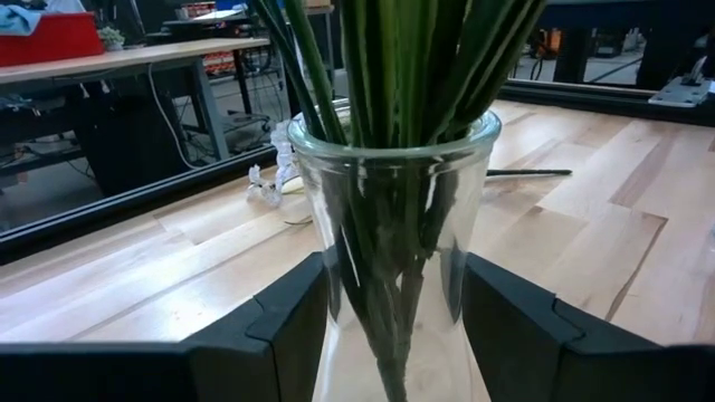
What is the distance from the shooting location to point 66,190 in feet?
7.796

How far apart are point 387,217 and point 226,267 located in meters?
0.229

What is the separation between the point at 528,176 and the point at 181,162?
8.061 ft

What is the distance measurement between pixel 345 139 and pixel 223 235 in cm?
26.2

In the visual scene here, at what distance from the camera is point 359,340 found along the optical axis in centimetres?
9.1

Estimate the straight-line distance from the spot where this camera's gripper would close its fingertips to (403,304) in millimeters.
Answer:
27

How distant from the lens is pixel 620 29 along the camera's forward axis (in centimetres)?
75.5

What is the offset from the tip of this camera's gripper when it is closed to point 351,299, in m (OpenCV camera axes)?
(-0.012, 0.004, -0.022)

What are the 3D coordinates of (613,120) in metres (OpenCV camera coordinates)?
(0.351, -0.117, 0.497)

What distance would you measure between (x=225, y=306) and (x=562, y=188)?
1.016 feet

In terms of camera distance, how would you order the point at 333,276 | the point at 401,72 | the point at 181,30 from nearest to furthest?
the point at 401,72
the point at 333,276
the point at 181,30

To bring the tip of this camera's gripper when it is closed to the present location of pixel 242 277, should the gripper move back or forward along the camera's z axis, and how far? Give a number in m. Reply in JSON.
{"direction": "forward", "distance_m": 0.149}

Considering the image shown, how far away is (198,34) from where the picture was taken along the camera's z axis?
2.679m

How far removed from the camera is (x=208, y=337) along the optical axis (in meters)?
0.059

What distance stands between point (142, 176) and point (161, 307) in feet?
7.103

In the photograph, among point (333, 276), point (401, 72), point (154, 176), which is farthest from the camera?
point (154, 176)

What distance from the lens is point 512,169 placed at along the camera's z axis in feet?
1.266

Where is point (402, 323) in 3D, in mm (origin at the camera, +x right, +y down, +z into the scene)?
(10, 28, 85)

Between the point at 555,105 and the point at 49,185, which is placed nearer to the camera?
the point at 555,105

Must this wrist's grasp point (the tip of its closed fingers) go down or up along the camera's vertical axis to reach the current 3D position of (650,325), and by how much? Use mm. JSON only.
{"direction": "down", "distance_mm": 48}

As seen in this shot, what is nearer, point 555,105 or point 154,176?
point 555,105

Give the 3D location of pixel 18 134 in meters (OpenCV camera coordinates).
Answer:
(-1.883, -0.384, 1.972)

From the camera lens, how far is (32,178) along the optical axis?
8.559 feet

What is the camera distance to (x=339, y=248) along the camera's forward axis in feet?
0.269

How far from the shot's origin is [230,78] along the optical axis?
12.452 ft
